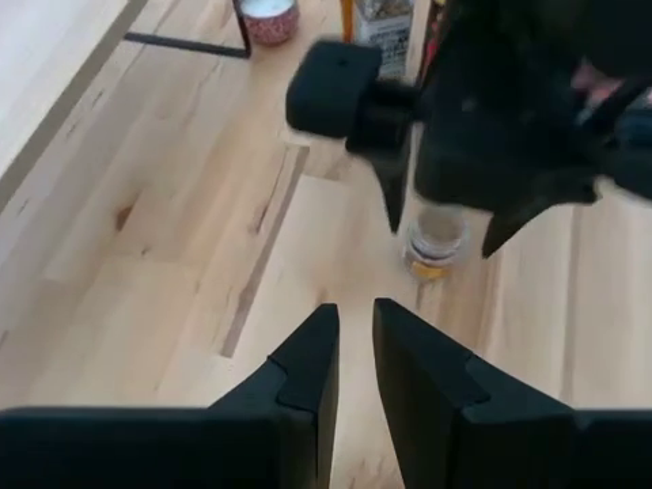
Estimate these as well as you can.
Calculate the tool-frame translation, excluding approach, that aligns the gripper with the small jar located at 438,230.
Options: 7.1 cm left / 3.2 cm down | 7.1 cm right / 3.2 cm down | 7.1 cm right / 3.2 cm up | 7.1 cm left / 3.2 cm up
7.1 cm right / 3.2 cm down
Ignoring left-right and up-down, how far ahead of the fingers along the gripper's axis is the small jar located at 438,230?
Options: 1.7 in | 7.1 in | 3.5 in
7.1 in
